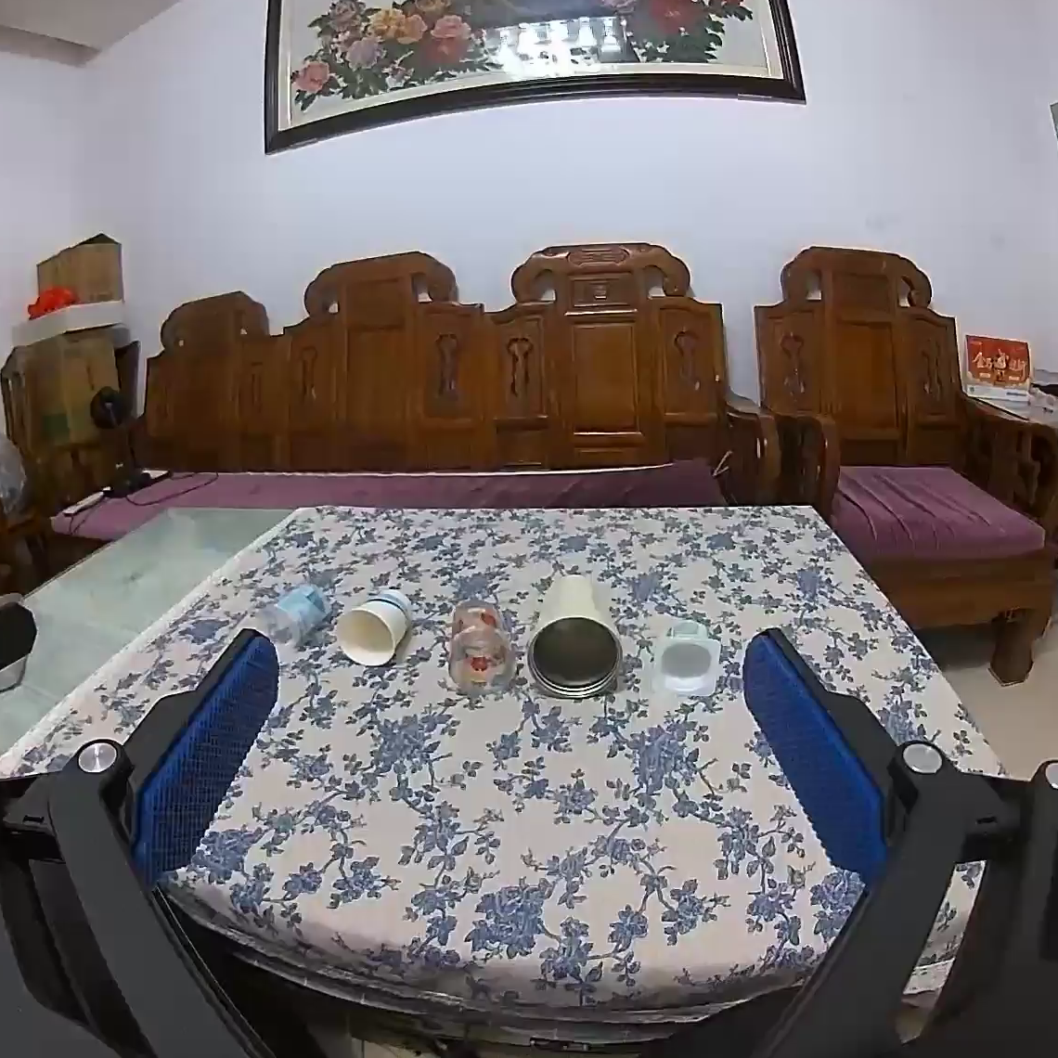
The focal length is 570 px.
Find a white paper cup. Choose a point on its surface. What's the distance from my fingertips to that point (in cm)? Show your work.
Where the fingertips would meet: pixel (516, 634), depth ≈ 12.9 cm
White paper cup: pixel (373, 628), depth ≈ 59.2 cm
Forward = object depth - fingertip depth = 59.2 - 12.9 = 46.3 cm
Right of the fingertips ≈ -15.1 cm
Down from the fingertips ≈ 12.7 cm
Distance = √(forward² + right² + down²) = √(46.3² + (-15.1)² + 12.7²) = 50.3 cm
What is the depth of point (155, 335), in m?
1.978
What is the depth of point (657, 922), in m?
0.281
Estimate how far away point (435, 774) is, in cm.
43.8
